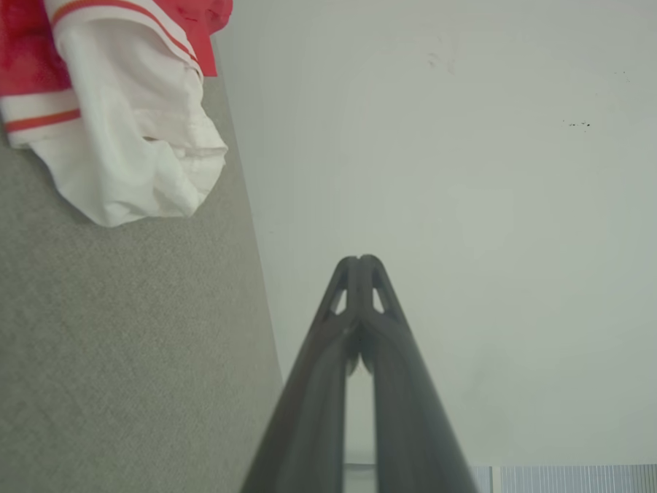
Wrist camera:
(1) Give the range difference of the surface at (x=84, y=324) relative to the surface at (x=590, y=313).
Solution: -52.6 centimeters
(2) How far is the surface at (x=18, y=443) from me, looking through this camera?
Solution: 15.4 centimeters
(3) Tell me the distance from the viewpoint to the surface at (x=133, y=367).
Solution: 21.4 centimeters
